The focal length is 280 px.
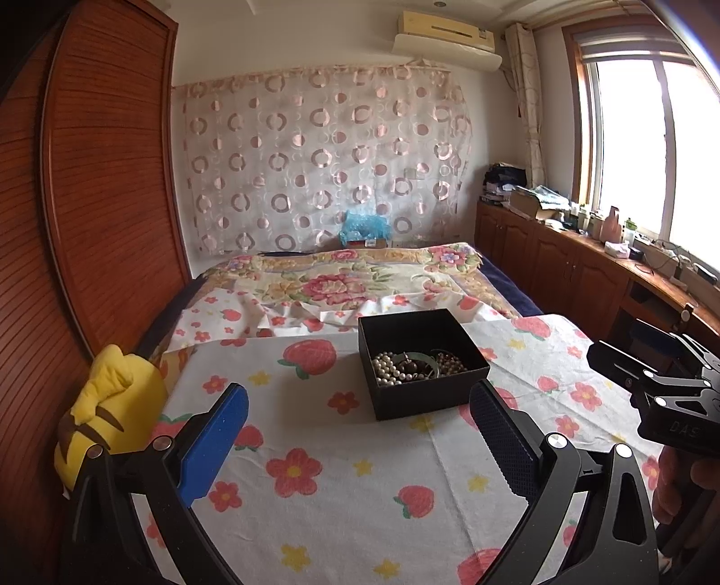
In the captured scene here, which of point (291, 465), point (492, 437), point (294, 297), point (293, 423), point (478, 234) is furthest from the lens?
point (478, 234)

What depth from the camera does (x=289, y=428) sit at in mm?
275

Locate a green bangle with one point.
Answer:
(429,362)

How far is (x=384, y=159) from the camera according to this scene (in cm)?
189.1

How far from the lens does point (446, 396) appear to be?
0.280 meters

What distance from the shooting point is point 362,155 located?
6.087ft

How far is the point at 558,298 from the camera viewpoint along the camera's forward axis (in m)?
1.339

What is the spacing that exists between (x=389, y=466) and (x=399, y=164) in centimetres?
210.4

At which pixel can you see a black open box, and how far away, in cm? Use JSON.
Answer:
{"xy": [428, 398], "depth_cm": 27.5}

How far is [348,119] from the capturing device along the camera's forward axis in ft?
5.558

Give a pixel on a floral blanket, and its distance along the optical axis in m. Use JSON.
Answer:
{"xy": [341, 279], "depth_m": 1.253}

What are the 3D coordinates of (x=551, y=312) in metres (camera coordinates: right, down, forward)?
(1.173, 0.041, 1.397)

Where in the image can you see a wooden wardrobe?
[90, 179]

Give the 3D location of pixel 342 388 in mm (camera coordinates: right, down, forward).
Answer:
(-21, 100, 330)

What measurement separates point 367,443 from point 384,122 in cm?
211.4

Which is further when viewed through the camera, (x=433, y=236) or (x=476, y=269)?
(x=433, y=236)

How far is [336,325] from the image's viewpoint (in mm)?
913

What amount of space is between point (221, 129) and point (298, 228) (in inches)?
40.70

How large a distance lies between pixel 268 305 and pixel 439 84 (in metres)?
2.054

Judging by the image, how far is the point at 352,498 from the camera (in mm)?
206

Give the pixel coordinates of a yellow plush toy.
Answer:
(110, 405)

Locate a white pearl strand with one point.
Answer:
(388, 367)
